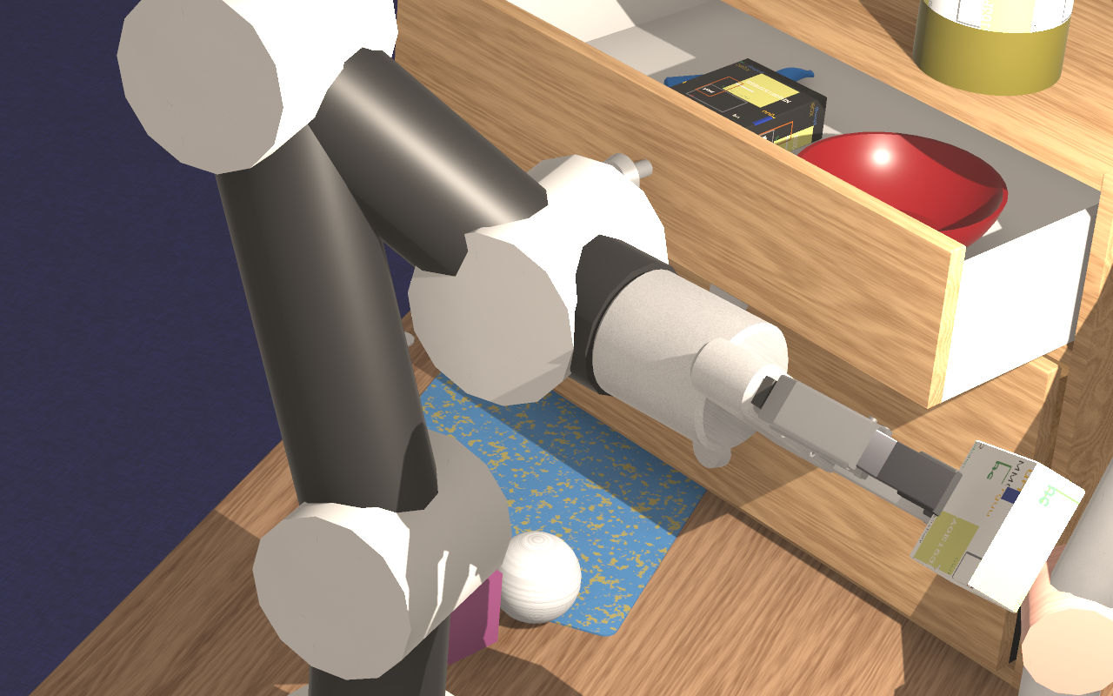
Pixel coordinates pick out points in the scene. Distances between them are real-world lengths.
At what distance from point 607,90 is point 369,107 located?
287mm

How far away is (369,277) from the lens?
160.6 cm

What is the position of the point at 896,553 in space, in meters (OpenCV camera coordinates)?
(0.210, 0.127, 1.923)

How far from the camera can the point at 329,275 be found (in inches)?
62.67

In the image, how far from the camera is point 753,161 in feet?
5.74

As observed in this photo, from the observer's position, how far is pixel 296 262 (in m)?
1.59

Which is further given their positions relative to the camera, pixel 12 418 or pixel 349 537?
pixel 12 418

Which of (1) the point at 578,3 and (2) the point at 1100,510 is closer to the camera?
(2) the point at 1100,510

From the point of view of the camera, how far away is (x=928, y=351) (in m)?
1.69

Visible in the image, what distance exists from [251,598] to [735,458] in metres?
0.33

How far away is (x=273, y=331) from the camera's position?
1612 millimetres

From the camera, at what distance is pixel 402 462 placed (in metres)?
1.64

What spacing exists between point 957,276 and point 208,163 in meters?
0.41

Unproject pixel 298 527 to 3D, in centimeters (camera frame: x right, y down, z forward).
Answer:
(-13.6, 9.5, 163.9)

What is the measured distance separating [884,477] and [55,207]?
7.660 feet

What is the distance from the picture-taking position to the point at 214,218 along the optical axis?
3.67 metres

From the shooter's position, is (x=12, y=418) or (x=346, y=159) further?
(x=12, y=418)
